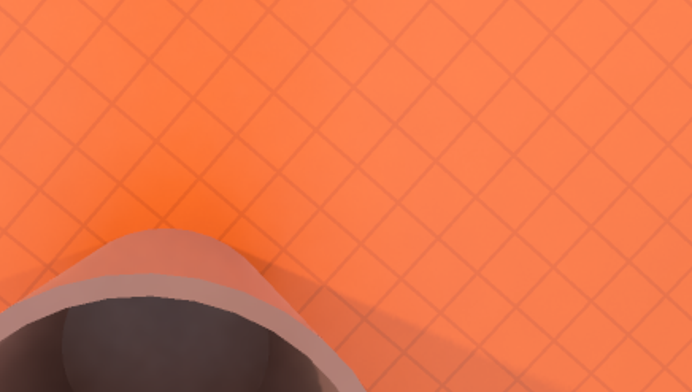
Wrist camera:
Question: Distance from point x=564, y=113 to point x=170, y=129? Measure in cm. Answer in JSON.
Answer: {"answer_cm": 8.0}

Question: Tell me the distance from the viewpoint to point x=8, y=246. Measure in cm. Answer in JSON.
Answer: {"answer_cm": 21.2}

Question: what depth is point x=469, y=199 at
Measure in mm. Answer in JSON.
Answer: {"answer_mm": 222}

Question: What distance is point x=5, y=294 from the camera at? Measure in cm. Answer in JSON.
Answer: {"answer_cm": 21.3}

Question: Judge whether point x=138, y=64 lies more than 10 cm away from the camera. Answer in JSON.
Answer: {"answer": true}

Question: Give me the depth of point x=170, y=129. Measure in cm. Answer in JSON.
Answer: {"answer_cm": 21.2}

